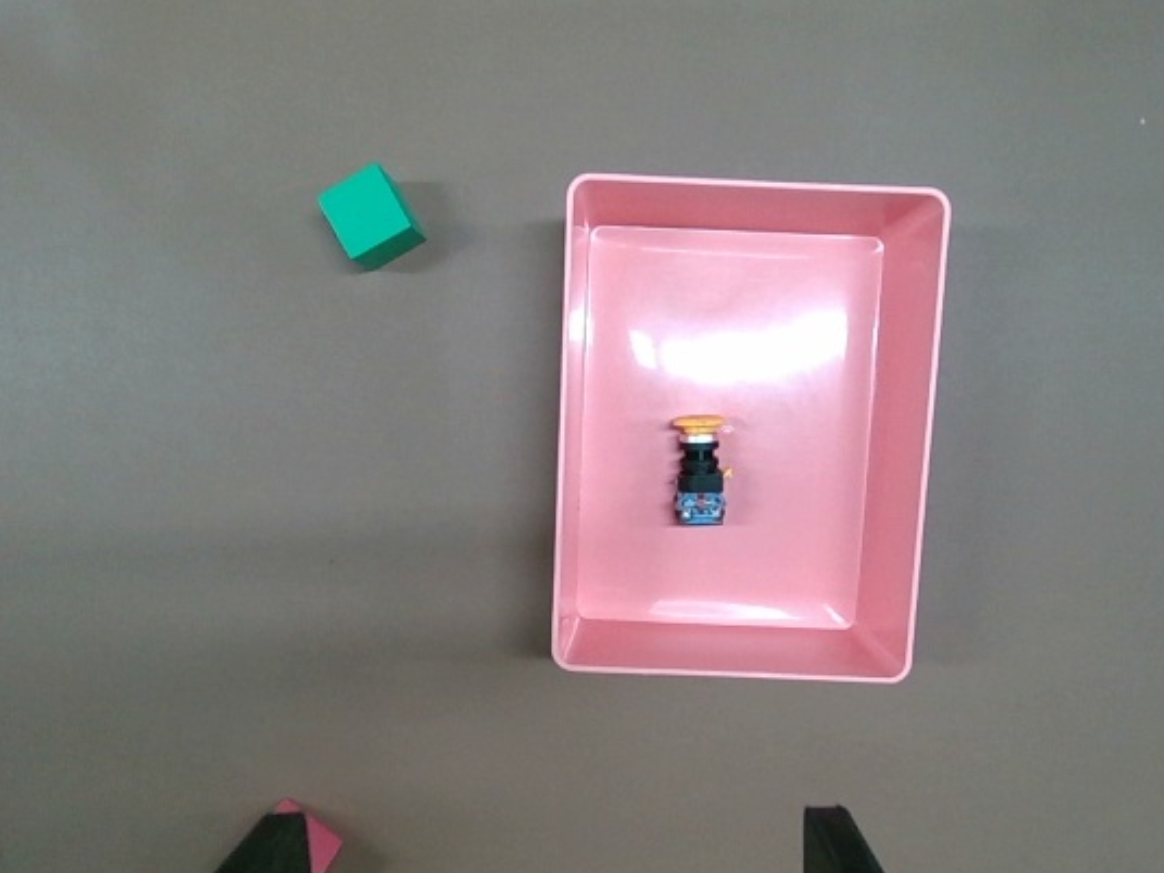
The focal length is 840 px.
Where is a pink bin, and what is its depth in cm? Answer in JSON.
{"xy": [774, 307], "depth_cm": 62.1}
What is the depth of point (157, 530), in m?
0.653
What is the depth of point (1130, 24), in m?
0.591
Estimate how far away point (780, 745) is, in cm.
66.7
